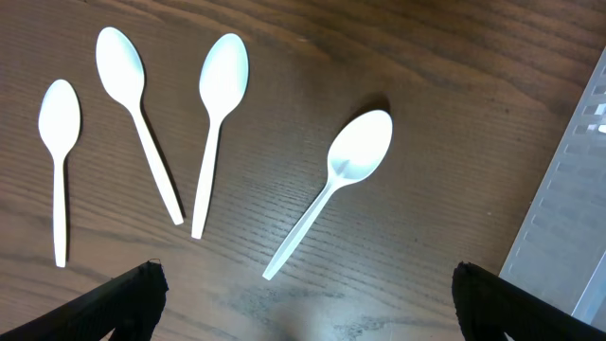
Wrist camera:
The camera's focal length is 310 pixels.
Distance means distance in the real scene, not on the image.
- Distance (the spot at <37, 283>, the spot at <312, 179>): 28.8cm
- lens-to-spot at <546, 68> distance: 21.5cm
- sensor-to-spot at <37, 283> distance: 29.4cm
